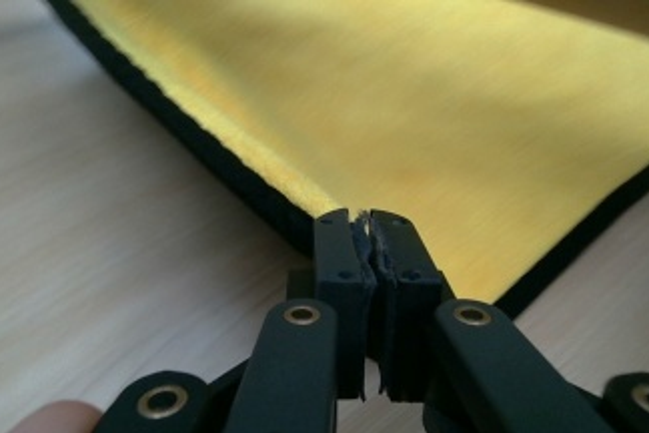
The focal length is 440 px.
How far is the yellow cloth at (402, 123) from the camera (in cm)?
21.9
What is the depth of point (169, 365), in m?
0.159
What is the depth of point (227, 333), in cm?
16.7
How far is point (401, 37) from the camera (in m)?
0.266
